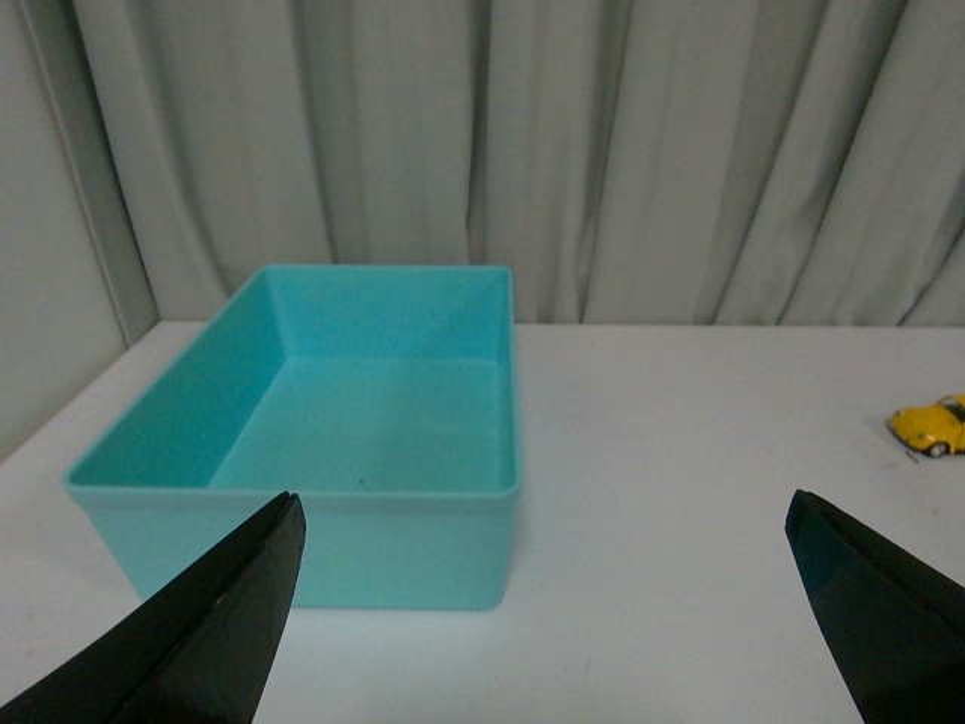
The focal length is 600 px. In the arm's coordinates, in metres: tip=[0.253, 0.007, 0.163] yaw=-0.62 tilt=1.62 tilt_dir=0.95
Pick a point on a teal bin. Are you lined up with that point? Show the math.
Teal bin: at (324, 432)
Where the gripper would land if it went straight down: below the image
Error right in the image ≈ -0.139 m
Error up in the image ≈ 0.360 m
Image right, in the arm's axes = (cos(yaw), sin(yaw)) = (cos(-0.62), sin(-0.62)) = (0.814, -0.581)
Image up, in the arm's axes = (-sin(yaw), cos(yaw)) = (0.581, 0.814)
Move = error right × image right + error up × image up = -0.139 × (0.814, -0.581) + 0.360 × (0.581, 0.814) = (0.096, 0.374) m
New position = tip + move = (0.253, 0.007) + (0.096, 0.374) = (0.349, 0.381) m
Length of the move = √(0.096² + 0.374²) = 0.386 m
Lined up (within 0.02 m)? 0.386 ≥ 0.02, so no
